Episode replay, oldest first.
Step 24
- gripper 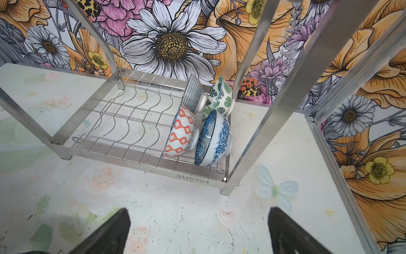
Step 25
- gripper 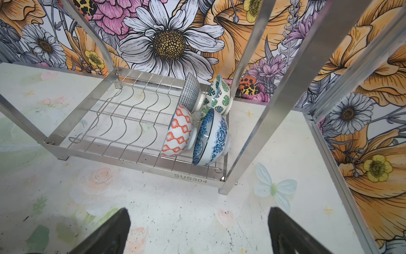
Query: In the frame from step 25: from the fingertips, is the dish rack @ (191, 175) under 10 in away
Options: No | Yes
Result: Yes
